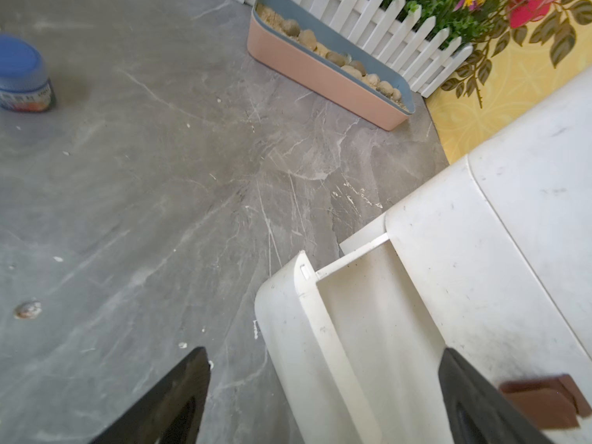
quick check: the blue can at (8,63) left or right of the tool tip Hmm, left.
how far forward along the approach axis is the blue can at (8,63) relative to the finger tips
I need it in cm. The blue can at (8,63) is 12.4cm ahead.
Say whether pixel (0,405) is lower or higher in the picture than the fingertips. Pixel (0,405) is lower in the picture.
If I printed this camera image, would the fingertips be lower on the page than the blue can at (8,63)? Yes.
